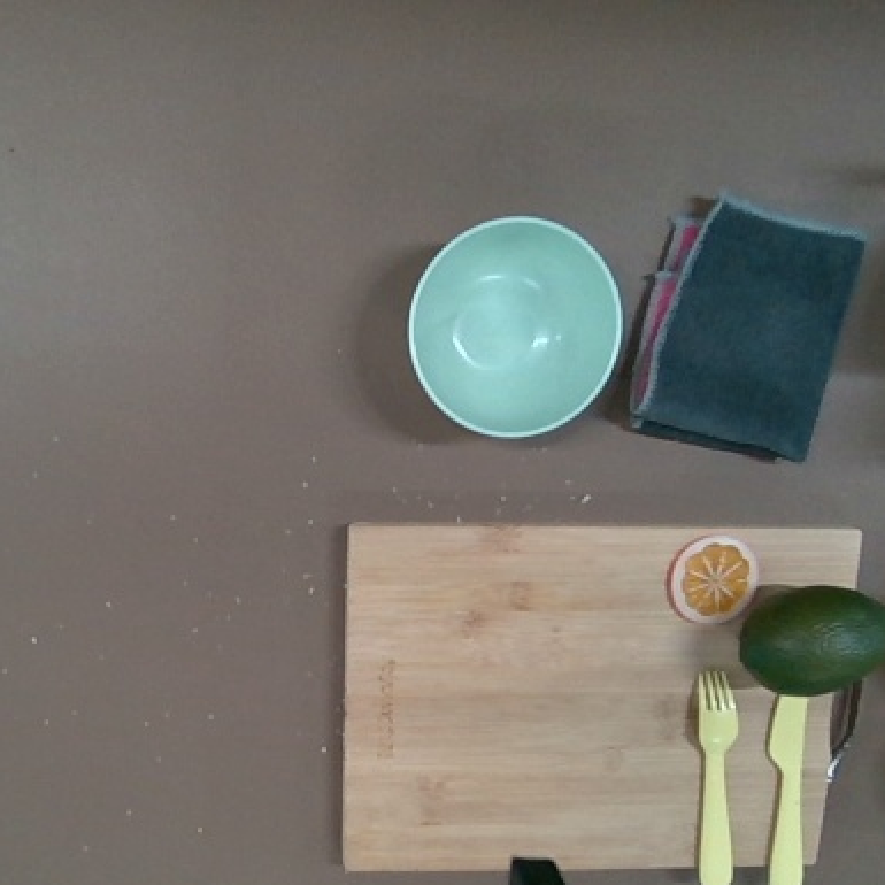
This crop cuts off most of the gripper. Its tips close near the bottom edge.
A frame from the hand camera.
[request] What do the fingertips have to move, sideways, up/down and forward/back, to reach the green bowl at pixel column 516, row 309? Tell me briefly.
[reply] Roughly 13.4 centimetres right, 16.3 centimetres up and 38.3 centimetres forward.
